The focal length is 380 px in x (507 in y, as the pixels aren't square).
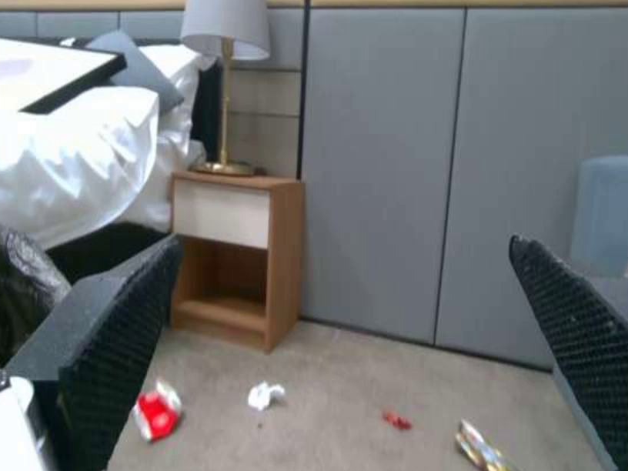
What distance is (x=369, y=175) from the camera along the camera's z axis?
4.622ft

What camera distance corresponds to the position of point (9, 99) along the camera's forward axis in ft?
2.997

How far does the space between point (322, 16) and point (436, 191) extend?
2.099 ft

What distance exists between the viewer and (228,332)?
1303 millimetres

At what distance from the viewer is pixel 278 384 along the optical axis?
109.8 centimetres

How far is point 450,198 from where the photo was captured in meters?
1.336

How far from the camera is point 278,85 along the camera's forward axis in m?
1.447

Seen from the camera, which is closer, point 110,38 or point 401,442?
point 401,442

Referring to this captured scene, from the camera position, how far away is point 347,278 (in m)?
1.483

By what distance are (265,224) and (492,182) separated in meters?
0.786

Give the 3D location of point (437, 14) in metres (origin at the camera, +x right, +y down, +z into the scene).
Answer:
(0.423, -0.569, 1.278)

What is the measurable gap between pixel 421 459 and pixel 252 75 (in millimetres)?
1159

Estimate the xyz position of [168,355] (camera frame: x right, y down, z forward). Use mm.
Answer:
(-455, 280, 1161)

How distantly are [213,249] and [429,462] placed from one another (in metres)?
0.970

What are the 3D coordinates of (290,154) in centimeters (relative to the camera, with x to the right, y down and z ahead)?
(-9.2, -23.9, 147.0)

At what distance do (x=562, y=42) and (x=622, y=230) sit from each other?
1.561 feet

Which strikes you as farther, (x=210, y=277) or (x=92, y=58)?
(x=210, y=277)

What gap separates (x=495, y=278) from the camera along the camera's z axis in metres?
1.324

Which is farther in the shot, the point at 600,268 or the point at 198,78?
the point at 198,78

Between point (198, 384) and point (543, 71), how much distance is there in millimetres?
1298

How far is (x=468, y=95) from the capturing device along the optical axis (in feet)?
4.197
